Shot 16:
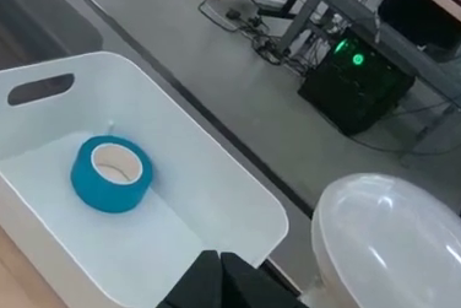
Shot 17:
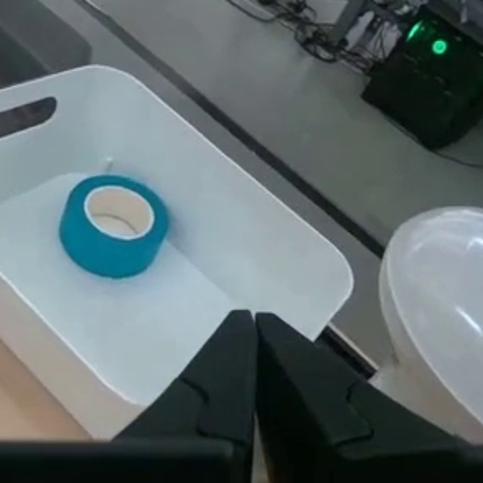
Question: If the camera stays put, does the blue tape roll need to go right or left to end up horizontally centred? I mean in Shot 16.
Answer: right

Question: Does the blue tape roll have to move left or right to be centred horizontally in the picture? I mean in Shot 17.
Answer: right

